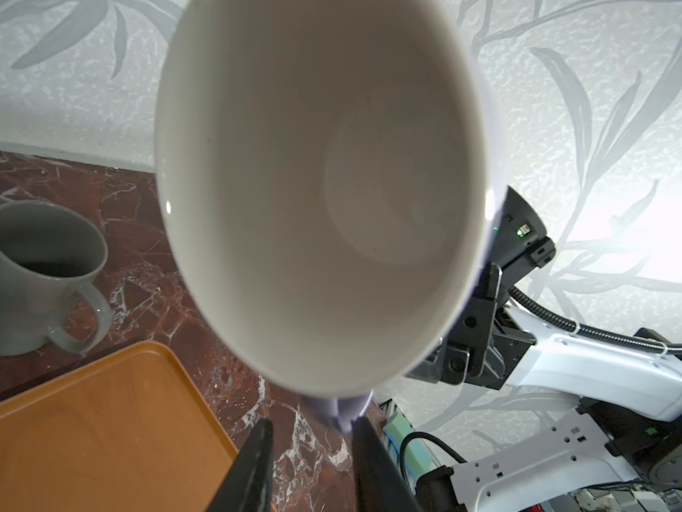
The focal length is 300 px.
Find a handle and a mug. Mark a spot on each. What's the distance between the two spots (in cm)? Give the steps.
Handle: at (74, 346), depth ≈ 28.4 cm
Mug: at (42, 252), depth ≈ 27.9 cm
Offset across the image ≈ 8.8 cm
Depth offset = 28.4 - 27.9 = 0.5 cm
Distance = sqrt(offset across the image^2 + depth offset^2) = sqrt(8.8^2 + 0.5^2) = 8.8 cm
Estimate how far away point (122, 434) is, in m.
0.30
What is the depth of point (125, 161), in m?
0.58
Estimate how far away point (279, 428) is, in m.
0.45
